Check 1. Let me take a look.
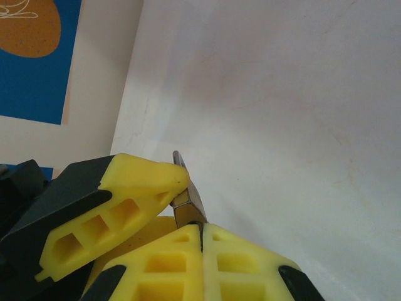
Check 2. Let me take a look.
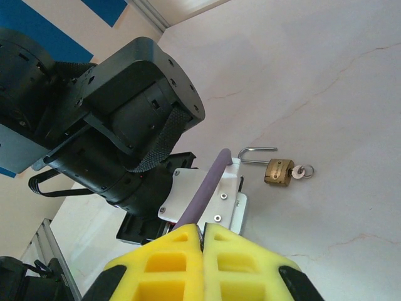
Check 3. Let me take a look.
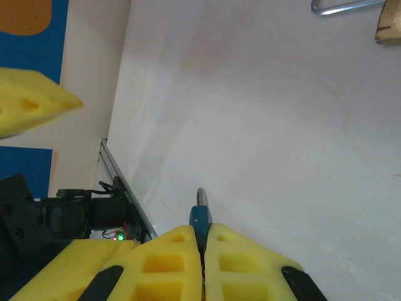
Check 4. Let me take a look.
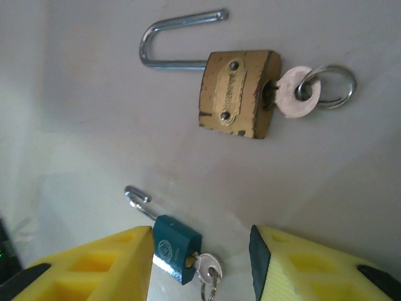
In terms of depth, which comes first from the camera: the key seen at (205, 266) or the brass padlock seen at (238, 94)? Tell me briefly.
The brass padlock, it seems.
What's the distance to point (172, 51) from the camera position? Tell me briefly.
12.2 cm or so.
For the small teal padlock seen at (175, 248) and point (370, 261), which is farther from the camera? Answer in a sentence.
The small teal padlock seen at (175, 248) lies farther out.
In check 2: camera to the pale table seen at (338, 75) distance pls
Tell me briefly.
29.5 cm, roughly.
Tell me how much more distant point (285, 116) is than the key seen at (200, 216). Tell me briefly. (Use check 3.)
Around 9.3 cm deeper.
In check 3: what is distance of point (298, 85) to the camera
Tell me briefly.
Close to 18.8 cm.
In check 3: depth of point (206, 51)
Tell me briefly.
29.9 cm.
